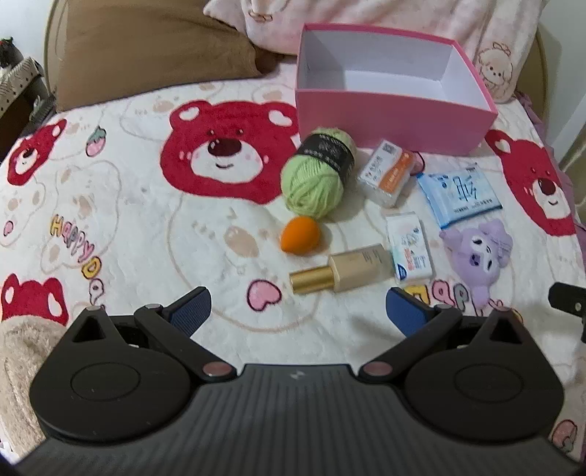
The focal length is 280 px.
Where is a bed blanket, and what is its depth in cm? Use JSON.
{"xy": [147, 234], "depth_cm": 35.1}
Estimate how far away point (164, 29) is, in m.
0.416
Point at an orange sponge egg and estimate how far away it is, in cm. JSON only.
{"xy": [299, 234], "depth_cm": 31.2}
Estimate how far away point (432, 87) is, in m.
0.428
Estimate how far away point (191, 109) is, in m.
0.443
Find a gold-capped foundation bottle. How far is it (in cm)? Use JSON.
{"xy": [344, 273], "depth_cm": 29.2}
